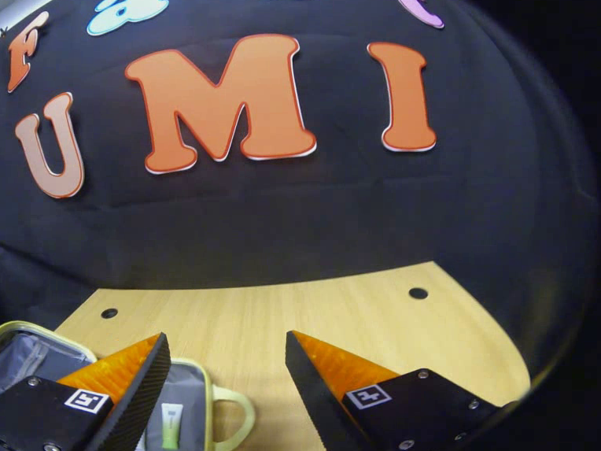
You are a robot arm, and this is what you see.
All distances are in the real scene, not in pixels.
The estimated distance from pixel <150, 166> to pixel <349, 331> is 58.0 centimetres.
Straight-line distance, pixel <136, 247> to pixel <53, 238>: 28.8 centimetres.
Looking at pixel <195, 391> and pixel <53, 238>, what sits nearer the lens is pixel <195, 391>.
The distance between the lens and pixel <328, 138> is 48.0 centimetres.
Pixel <349, 331> sits 49.4 centimetres from the camera.
Pixel <150, 166> is at a depth of 44.1 centimetres.
From pixel <195, 391> to pixel <328, 138> it is 58.2 centimetres.
In camera coordinates, pixel <209, 364> has a depth of 38.9 centimetres.
